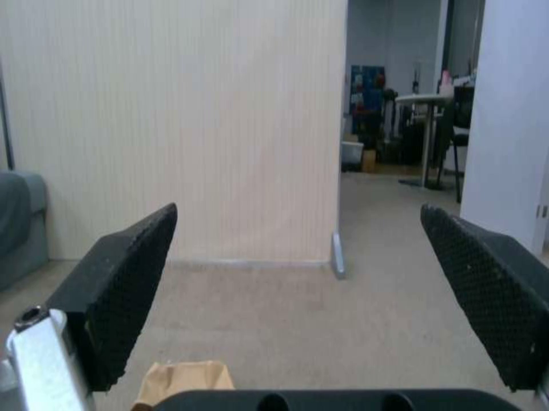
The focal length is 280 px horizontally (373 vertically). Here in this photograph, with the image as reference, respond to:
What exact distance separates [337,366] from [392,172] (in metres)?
3.63

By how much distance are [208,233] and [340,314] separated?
2.026 ft

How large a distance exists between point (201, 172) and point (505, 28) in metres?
1.62

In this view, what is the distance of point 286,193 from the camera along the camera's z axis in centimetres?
118.0

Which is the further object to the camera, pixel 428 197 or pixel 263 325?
pixel 428 197

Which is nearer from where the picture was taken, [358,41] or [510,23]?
[510,23]

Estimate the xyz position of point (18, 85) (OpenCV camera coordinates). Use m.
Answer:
(-0.980, -0.348, 1.066)

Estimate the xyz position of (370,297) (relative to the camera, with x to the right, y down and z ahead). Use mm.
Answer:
(336, 237, 962)

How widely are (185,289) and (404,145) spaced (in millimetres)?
4724

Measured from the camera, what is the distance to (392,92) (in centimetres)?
508.1

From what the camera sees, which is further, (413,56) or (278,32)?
(413,56)

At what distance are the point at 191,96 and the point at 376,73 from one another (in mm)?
5378

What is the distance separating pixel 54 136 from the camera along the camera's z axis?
3.632 ft

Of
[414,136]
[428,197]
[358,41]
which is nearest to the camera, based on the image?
[428,197]

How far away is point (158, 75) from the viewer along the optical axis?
3.540 feet

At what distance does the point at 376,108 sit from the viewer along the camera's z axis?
5712mm

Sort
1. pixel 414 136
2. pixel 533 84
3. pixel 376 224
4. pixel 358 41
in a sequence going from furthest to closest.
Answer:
pixel 358 41
pixel 414 136
pixel 376 224
pixel 533 84

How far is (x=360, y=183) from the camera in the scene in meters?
3.17

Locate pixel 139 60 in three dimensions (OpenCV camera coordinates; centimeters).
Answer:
(-51.3, -42.0, 106.5)

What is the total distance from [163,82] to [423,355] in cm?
110.4

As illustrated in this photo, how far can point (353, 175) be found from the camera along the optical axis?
3642mm

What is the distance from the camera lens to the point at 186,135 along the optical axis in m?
1.13

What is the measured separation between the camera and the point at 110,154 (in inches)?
44.48
